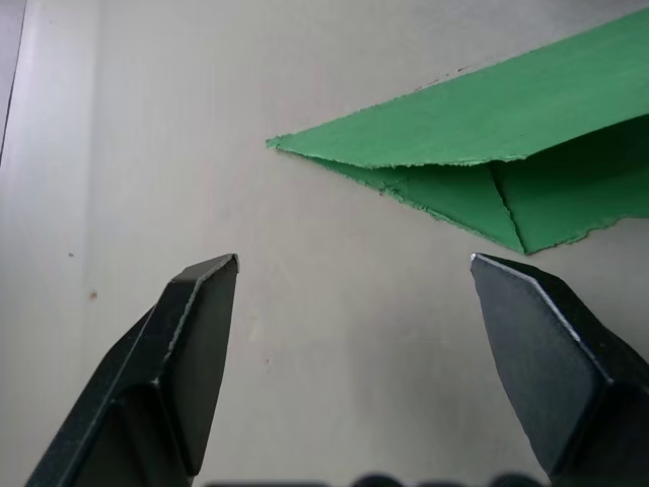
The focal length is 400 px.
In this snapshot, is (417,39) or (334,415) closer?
(334,415)

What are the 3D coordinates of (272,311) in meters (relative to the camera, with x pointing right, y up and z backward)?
(-0.018, -0.024, -0.138)

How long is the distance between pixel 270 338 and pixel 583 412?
3.69 inches

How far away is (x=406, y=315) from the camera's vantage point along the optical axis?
4.80 inches

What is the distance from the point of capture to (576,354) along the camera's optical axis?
0.06m

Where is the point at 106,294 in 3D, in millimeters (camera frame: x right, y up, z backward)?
(-88, -21, -160)

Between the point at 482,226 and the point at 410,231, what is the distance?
23mm

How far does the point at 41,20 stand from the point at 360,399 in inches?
11.86

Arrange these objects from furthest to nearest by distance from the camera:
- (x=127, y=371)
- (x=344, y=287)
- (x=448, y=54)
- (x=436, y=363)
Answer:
(x=448, y=54) → (x=344, y=287) → (x=436, y=363) → (x=127, y=371)

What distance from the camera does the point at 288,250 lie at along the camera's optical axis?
0.15m

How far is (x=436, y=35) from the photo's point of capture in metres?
0.17

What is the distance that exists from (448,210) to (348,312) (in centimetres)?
4.8

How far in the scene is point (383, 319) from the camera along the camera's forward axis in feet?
0.41

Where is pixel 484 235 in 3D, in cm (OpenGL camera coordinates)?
(5.1, 0.2, -12.6)

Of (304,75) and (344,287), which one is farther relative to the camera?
(304,75)

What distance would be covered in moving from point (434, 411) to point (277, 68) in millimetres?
160

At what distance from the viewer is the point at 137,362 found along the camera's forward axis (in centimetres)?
6.0

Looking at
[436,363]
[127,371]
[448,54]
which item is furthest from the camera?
[448,54]

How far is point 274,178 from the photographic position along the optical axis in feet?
0.54

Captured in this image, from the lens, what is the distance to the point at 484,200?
5.22 inches

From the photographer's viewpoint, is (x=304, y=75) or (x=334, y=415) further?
(x=304, y=75)

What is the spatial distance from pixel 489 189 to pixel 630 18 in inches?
3.52

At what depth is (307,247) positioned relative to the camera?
0.14 m
